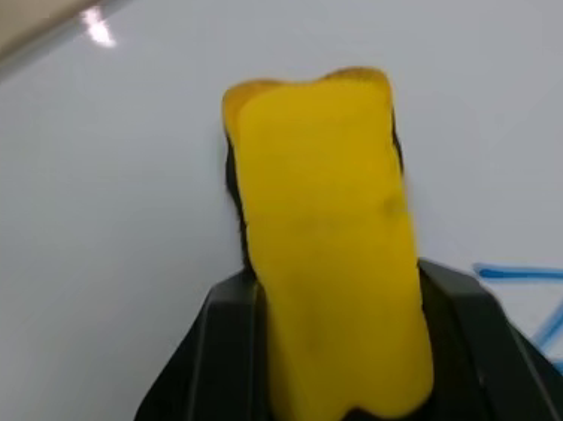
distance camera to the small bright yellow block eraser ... 91 millimetres
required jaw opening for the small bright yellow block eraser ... 26 millimetres
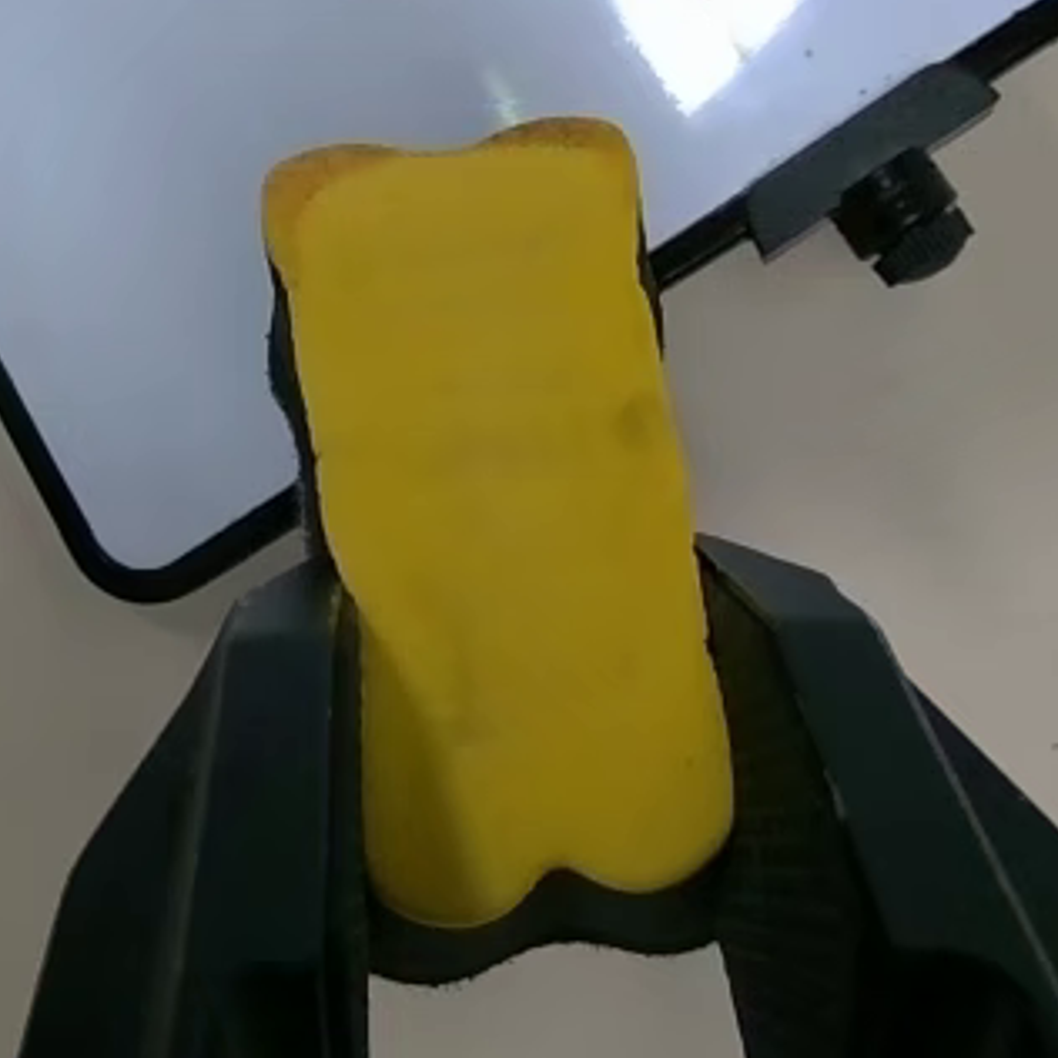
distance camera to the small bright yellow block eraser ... 93 millimetres
